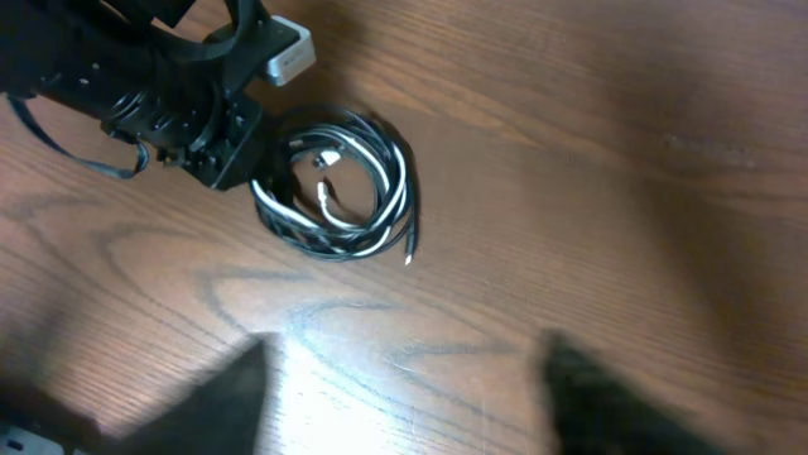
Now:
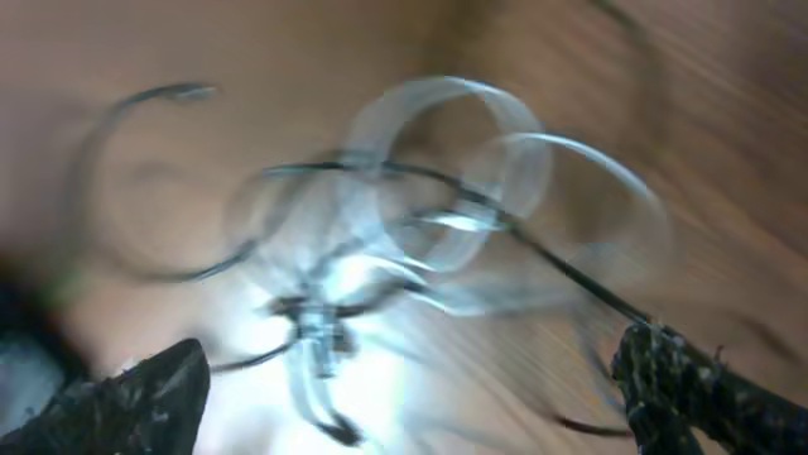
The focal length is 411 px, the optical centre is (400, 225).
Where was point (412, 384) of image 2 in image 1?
[380, 328]
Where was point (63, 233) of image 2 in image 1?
[35, 325]
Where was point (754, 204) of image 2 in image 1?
[554, 117]
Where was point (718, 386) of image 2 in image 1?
on the gripper
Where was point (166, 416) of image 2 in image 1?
on the gripper
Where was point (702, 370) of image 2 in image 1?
on the gripper
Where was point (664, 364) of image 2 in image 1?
on the gripper
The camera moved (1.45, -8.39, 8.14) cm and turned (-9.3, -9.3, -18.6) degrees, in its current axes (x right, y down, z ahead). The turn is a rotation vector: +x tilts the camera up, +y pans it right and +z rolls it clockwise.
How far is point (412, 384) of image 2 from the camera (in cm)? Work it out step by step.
In image 1: (380, 328)
Lens distortion: small
Corrected for the turn = (380, 328) rotated by (9.3, 9.3, 18.6) degrees = (425, 260)
Parallax in y = 260 - 384 = -124 px
Pixels from centre = 260 - 225 = 35 px
Depth = (focal length · move down - pixels from centre · move ahead) / parallax = (411 · (-8.39) - 35 · 8.14) / (-124) = (-3448.29 - 284.9) / (-124) = -3733.19 / (-124) = 30.1 cm
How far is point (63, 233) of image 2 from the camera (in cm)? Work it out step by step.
In image 1: (35, 325)
Lens distortion: small
Corrected for the turn = (35, 325) rotated by (9.3, 9.3, 18.6) degrees = (140, 154)
Parallax in y = 154 - 233 = -79 px
Pixels from centre = 154 - 225 = -71 px
Depth = (focal length · move down - pixels from centre · move ahead) / parallax = (411 · (-8.39) - (-71) · 8.14) / (-79) = (-3448.29 - (-577.94)) / (-79) = -2870.35 / (-79) = 36.3 cm
